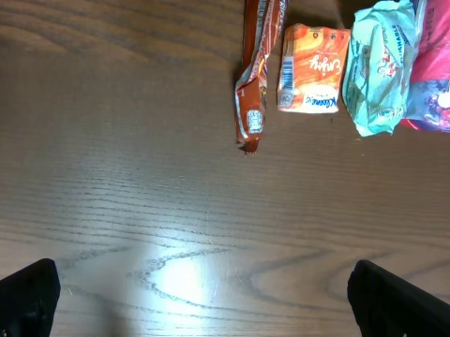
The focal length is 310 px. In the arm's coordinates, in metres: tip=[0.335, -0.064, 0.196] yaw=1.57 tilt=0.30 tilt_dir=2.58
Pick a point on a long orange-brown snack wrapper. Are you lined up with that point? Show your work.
Long orange-brown snack wrapper: at (253, 80)
Spot straight below the gripper: (167, 161)
Offset right in the image ≈ 0.071 m
Offset up in the image ≈ 0.075 m
Image right, in the arm's axes = (cos(yaw), sin(yaw)) = (cos(1.57), sin(1.57)) = (0.001, 1.000)
Image up, in the arm's axes = (-sin(yaw), cos(yaw)) = (-1.000, 0.001)
Move = offset right × image right + offset up × image up = 0.071 × (0.001, 1.000) + 0.075 × (-1.000, 0.001) = (-0.075, 0.071) m
Goal = tip + move = (0.335, -0.064) + (-0.075, 0.071) = (0.260, 0.007) m
Length of the move = √((-0.075)² + 0.071²) = 0.103 m
Lined up (within 0.02 m)? 0.103 ≥ 0.02, so no
